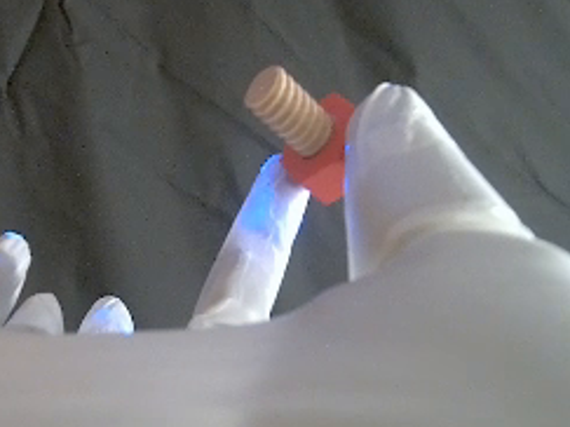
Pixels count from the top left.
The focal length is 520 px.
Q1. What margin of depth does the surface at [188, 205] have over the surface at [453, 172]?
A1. roughly 17.5 inches

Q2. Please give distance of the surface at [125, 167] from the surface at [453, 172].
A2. roughly 18.1 inches

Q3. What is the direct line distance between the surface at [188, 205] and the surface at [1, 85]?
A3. roughly 8.5 inches

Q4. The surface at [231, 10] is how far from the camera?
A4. roughly 23.7 inches

